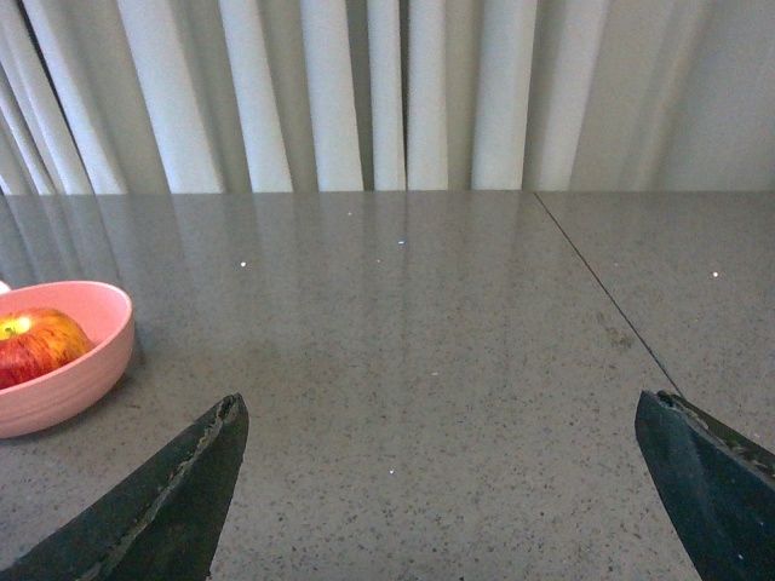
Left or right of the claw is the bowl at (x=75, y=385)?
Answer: Left.
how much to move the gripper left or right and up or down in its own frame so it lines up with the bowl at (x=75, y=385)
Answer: 19.4 cm to the left / 11.9 cm down.
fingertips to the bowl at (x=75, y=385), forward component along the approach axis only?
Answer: ~14.3 cm.
